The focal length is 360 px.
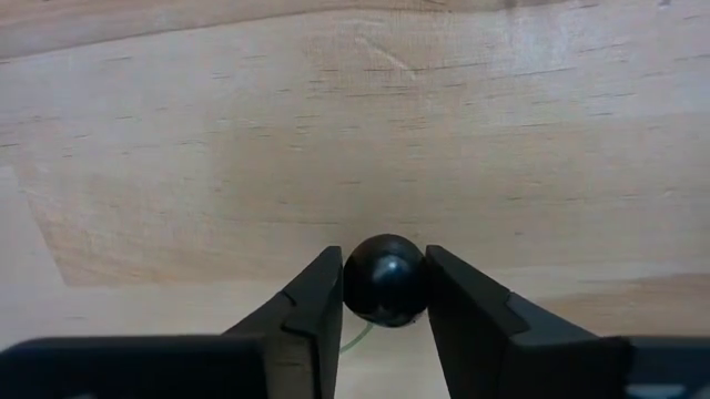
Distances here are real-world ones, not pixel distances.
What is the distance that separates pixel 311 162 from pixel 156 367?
8.1 centimetres

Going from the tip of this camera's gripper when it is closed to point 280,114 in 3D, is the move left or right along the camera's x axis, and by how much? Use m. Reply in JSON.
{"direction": "left", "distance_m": 0.033}

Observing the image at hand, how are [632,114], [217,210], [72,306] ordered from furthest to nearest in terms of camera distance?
[72,306]
[217,210]
[632,114]

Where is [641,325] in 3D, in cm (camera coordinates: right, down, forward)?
(9.5, 4.1, 11.9)

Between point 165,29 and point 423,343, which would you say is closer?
point 165,29

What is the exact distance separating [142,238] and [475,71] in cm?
12.1

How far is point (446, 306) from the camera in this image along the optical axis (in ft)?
0.277

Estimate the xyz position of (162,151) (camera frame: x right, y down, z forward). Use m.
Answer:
(-0.061, -0.016, 0.112)

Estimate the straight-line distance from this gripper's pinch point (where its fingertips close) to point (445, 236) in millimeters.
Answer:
21

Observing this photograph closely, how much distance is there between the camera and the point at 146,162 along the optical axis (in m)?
0.114

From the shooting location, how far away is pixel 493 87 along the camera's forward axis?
9.8 centimetres

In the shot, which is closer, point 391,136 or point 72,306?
point 391,136

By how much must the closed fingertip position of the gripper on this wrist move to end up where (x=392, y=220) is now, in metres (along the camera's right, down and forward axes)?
(0.001, -0.014, 0.006)

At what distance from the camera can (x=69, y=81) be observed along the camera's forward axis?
0.106 m

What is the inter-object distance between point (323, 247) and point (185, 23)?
77 millimetres

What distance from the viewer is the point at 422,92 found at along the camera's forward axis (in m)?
0.100

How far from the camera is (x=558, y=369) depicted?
47mm

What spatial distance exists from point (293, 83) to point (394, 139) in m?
0.033

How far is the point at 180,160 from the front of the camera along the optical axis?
0.113m

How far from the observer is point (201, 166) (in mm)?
113

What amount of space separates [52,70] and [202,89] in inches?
1.78

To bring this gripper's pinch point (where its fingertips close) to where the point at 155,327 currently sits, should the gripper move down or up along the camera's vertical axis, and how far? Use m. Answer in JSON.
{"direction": "down", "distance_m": 0.030}

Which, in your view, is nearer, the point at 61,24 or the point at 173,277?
the point at 61,24

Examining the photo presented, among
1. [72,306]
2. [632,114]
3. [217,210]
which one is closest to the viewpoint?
[632,114]

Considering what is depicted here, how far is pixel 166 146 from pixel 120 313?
74mm

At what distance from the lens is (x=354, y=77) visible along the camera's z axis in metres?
0.100

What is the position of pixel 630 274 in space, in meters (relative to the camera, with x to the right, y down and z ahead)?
(0.087, 0.023, 0.113)
